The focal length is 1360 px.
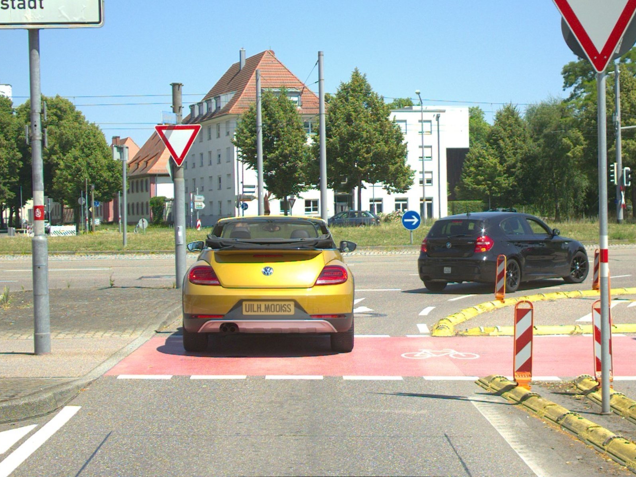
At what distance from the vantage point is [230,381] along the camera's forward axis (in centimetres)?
1210

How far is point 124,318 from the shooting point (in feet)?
57.9

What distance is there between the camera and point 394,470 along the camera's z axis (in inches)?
320

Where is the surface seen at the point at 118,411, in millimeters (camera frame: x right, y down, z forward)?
(-1496, 1284, 10226)

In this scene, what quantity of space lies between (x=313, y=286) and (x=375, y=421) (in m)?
3.65

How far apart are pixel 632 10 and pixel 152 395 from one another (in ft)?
15.9

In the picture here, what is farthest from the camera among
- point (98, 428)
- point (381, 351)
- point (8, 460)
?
point (381, 351)

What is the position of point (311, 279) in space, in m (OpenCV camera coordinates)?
(-0.07, 0.40, 13.51)

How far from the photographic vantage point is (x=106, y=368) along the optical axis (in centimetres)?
1300

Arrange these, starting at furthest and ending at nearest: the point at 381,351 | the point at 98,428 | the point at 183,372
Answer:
the point at 381,351 > the point at 183,372 > the point at 98,428

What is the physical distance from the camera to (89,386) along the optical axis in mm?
11463

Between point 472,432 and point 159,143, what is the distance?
613 inches

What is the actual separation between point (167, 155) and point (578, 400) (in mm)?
14312

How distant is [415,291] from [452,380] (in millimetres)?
12779

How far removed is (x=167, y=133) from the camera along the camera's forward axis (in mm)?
24019

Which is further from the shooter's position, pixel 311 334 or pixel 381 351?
pixel 381 351

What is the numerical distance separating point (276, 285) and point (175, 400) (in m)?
2.74

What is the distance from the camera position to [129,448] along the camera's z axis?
345 inches

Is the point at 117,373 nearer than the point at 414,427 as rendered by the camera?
No

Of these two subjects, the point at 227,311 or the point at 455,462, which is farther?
the point at 227,311

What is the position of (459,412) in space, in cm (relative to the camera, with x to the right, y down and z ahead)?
(107, 132, 1034)

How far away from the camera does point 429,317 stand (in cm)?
1896

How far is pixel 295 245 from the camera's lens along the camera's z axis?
45.5 feet
